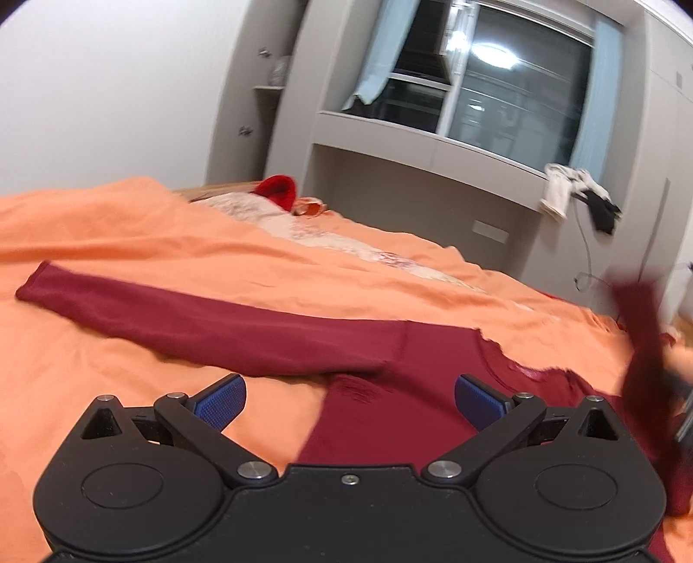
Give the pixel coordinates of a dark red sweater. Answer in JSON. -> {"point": [390, 416]}
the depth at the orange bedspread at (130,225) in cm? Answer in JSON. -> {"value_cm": 41.6}
